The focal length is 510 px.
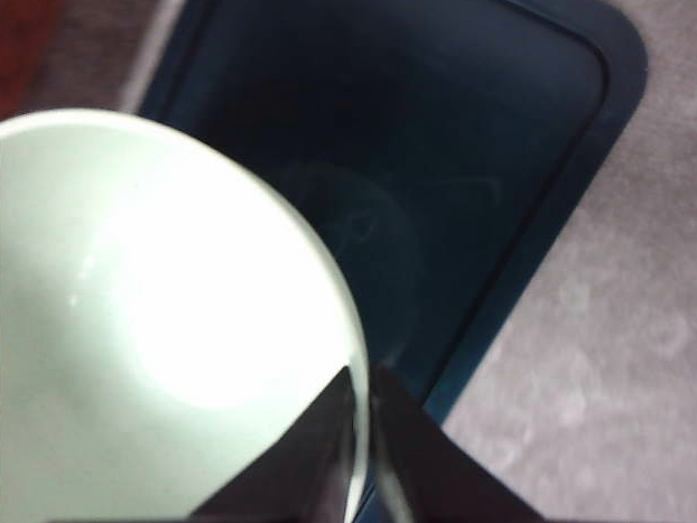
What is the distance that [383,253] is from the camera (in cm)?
18.6

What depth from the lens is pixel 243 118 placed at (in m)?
0.19

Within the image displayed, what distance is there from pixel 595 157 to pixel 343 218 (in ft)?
0.29

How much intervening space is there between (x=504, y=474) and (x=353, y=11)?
7.00 inches

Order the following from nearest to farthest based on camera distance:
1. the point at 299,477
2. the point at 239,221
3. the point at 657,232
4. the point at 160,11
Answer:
1. the point at 299,477
2. the point at 239,221
3. the point at 657,232
4. the point at 160,11

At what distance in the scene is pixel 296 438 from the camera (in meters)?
0.09

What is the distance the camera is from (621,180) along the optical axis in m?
0.17

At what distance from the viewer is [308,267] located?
4.12 inches

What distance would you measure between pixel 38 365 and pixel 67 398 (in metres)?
0.01

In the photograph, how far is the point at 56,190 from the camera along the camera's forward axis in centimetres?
13.8

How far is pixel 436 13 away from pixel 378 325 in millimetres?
112

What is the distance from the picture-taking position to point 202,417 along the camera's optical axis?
6.53 inches

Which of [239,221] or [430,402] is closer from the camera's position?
[239,221]

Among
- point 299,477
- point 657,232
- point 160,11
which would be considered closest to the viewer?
point 299,477

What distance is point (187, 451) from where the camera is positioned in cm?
16.0

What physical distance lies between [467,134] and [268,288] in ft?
0.28

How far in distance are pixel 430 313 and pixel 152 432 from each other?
101 mm

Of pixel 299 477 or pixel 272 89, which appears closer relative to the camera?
pixel 299 477

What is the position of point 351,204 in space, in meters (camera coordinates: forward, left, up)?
(0.187, -0.001, 0.021)

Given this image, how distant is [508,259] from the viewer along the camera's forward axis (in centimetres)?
17.7

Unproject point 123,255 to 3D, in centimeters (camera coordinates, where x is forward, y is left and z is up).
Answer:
(15.8, 6.9, 0.2)

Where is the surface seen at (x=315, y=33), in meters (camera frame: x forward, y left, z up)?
(0.183, 0.012, 0.082)

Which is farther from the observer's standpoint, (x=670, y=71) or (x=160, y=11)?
(x=160, y=11)
